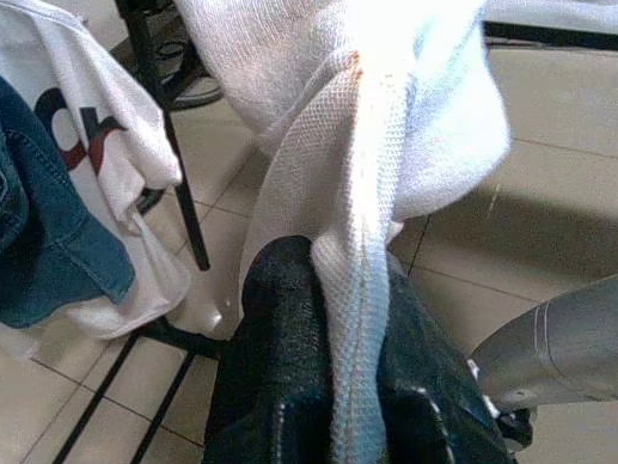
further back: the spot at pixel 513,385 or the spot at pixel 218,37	The spot at pixel 513,385.
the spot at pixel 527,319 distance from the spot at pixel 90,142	0.503 m.
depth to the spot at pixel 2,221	0.446 m.
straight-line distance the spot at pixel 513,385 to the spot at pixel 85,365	0.853 m.
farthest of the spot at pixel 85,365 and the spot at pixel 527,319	The spot at pixel 85,365.
